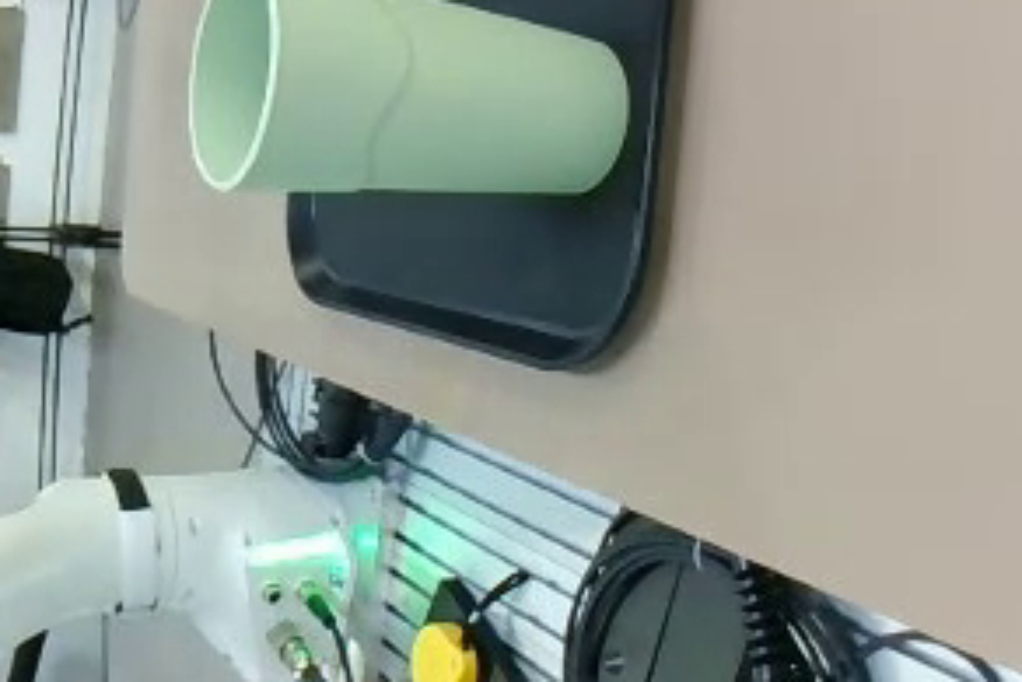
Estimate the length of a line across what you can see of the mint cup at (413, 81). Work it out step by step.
Physical size ~ 17.4 cm
Edge pixels: (192, 69), (628, 93)
Apparent size = sqrt((628 - 192)**2 + (93 - 69)**2) = 437 px
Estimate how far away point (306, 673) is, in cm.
95.6
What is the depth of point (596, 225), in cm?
51.5
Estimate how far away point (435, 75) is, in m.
0.45
